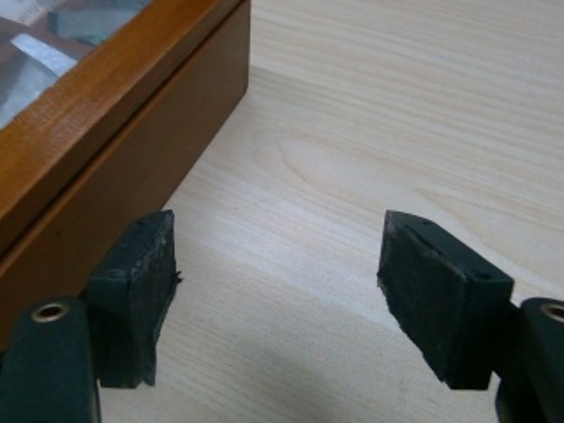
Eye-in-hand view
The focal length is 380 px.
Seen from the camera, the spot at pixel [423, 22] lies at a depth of 0.27 m.
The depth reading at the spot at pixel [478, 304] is 0.07 m.
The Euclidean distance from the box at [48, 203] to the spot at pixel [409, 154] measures 0.16 m.
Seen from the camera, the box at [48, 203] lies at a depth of 0.10 m.
